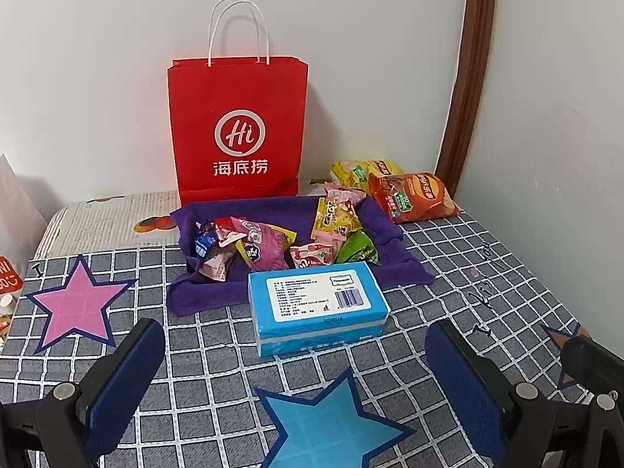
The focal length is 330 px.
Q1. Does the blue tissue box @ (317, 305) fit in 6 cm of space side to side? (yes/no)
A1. no

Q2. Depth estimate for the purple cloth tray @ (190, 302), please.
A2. 40.2 cm

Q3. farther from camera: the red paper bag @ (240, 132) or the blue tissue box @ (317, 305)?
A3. the red paper bag

